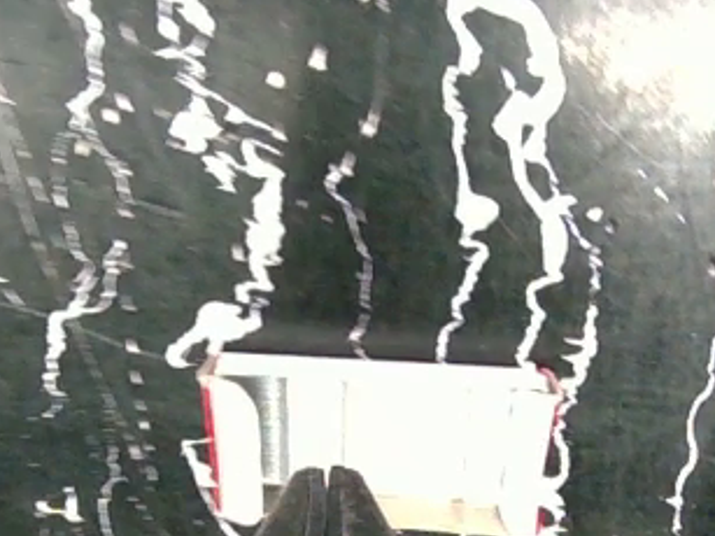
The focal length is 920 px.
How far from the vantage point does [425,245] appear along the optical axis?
0.580 ft

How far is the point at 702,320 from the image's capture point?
7.01 inches

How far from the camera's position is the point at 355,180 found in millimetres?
172

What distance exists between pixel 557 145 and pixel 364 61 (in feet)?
0.121

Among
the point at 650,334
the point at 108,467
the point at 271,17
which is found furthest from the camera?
the point at 108,467

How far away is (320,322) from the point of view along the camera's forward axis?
186 mm

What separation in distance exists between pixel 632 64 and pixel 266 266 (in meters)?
0.076

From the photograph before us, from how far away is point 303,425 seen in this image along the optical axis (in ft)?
0.629

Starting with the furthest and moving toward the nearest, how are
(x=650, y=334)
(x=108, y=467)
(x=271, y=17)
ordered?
1. (x=108, y=467)
2. (x=650, y=334)
3. (x=271, y=17)

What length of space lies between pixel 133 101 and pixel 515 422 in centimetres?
9.9

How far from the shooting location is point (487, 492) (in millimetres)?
199

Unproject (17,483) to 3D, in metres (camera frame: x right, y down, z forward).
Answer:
(-0.082, 0.052, 0.214)

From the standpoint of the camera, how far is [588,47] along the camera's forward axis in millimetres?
158

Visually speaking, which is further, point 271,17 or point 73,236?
point 73,236

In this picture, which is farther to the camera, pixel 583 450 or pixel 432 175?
pixel 583 450

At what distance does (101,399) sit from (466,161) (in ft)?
0.315

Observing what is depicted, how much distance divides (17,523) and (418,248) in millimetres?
125

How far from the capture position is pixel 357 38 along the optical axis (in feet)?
0.526

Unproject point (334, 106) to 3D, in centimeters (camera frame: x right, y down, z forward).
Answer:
(-0.4, -2.8, 16.6)

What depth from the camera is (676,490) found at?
197 mm

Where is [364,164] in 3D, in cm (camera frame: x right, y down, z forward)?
(0.1, -1.9, 17.0)

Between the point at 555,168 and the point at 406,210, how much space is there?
0.092ft

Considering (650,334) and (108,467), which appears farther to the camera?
(108,467)
